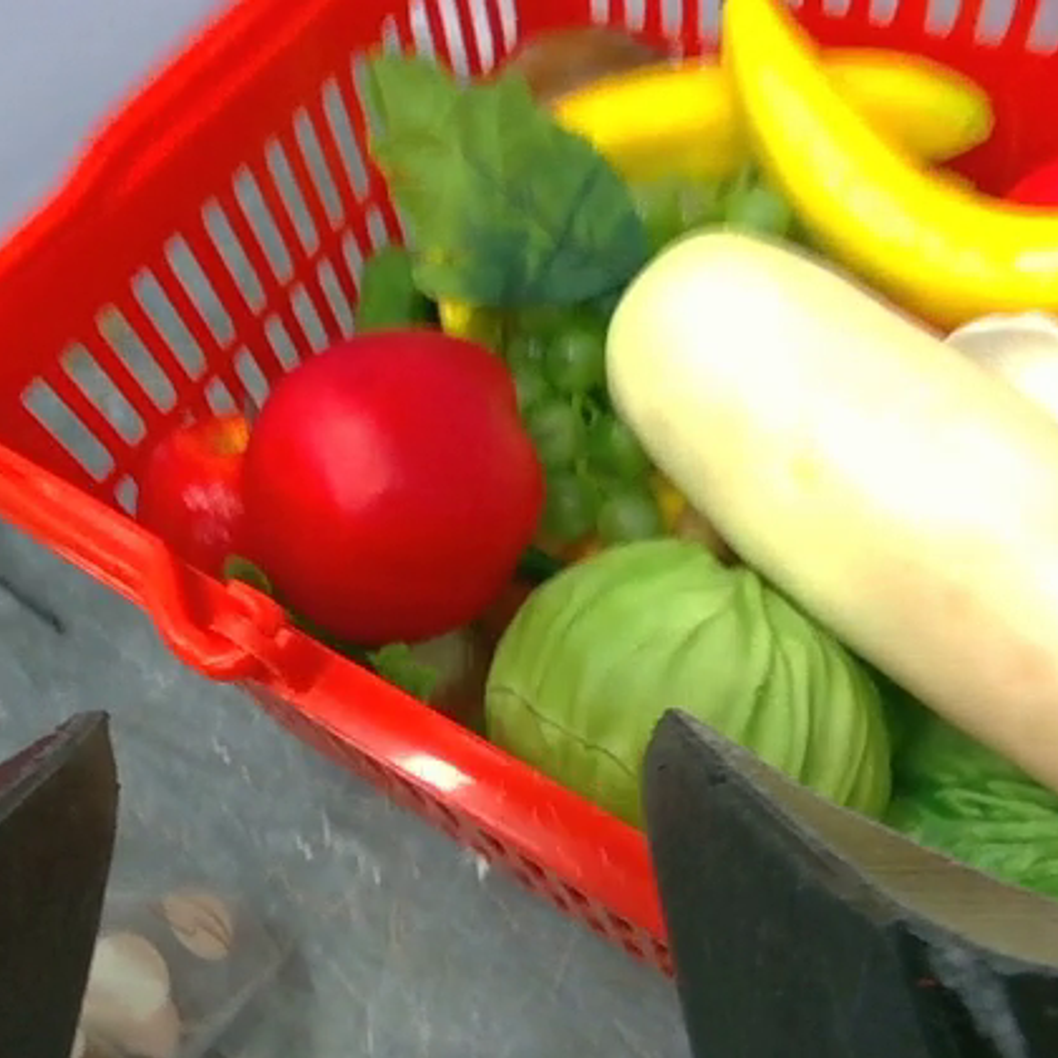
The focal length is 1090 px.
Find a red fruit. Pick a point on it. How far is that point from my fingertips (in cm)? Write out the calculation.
Where the fingertips would meet: pixel (378, 731), depth ≈ 15.0 cm
Red fruit: pixel (391, 479), depth ≈ 25.8 cm
Ahead = object depth - fingertip depth = 25.8 - 15.0 = 10.8 cm
Right of the fingertips ≈ 0.2 cm
Down from the fingertips ≈ -4.7 cm
Straight-line distance = √(ahead² + right² + down²) = √(10.8² + 0.2² + (-4.7)²) = 11.8 cm
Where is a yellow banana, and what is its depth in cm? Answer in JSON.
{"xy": [963, 253], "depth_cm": 28.7}
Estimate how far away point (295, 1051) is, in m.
0.410
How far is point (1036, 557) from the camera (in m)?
0.219
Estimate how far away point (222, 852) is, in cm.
45.8
